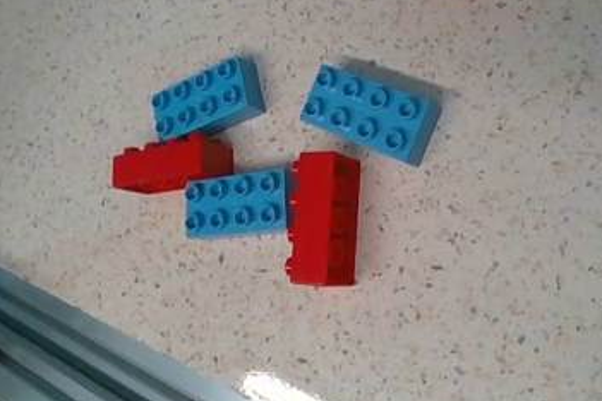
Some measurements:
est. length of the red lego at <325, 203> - 6.2 cm
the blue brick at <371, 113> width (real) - 3.1 cm
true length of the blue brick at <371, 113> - 6.5 cm
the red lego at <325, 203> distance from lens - 31.7 cm
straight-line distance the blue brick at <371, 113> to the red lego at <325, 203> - 4.9 cm
